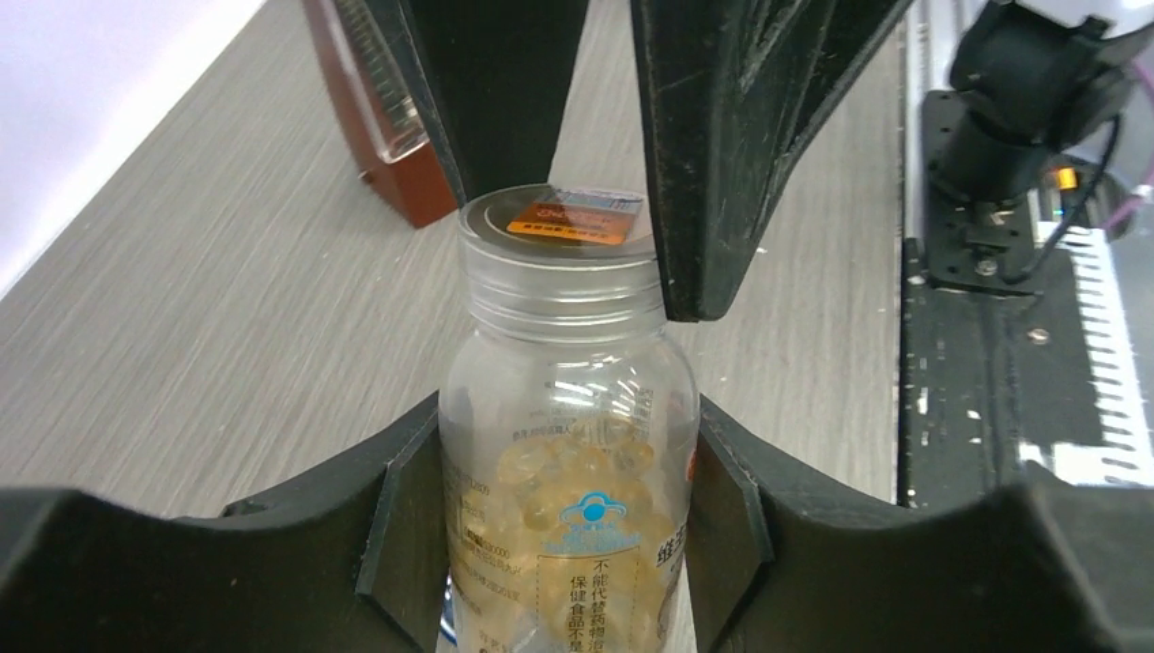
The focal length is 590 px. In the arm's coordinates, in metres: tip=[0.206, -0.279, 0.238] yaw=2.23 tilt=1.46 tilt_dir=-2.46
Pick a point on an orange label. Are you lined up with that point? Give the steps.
Orange label: at (574, 216)
Spot straight below the gripper: (564, 400)
Error right in the picture ≈ 0.012 m
Error up in the picture ≈ 0.004 m
Picture right, in the arm's axes = (cos(yaw), sin(yaw)) = (cos(2.23), sin(2.23)) = (-0.612, 0.790)
Picture up, in the arm's axes = (-sin(yaw), cos(yaw)) = (-0.790, -0.612)
Move = error right × picture right + error up × picture up = 0.012 × (-0.612, 0.790) + 0.004 × (-0.790, -0.612) = (-0.011, 0.007) m
Target = tip + move = (0.206, -0.279) + (-0.011, 0.007) = (0.195, -0.272) m
Distance to move = √((-0.011)² + 0.007²) = 0.013 m
Lined up (within 0.02 m)? 0.013 < 0.02, so yes
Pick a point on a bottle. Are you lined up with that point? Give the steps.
Bottle: at (570, 411)
Spot straight below the gripper: (564, 400)
Error right in the picture ≈ 0.008 m
Error up in the picture ≈ -0.025 m
Picture right, in the arm's axes = (cos(yaw), sin(yaw)) = (cos(2.23), sin(2.23)) = (-0.612, 0.790)
Picture up, in the arm's axes = (-sin(yaw), cos(yaw)) = (-0.790, -0.612)
Move = error right × picture right + error up × picture up = 0.008 × (-0.612, 0.790) + (-0.025) × (-0.790, -0.612) = (0.015, 0.022) m
Target = tip + move = (0.206, -0.279) + (0.015, 0.022) = (0.221, -0.257) m
Distance to move = √(0.015² + 0.022²) = 0.027 m
Lined up (within 0.02 m)? 0.027 ≥ 0.02, so no
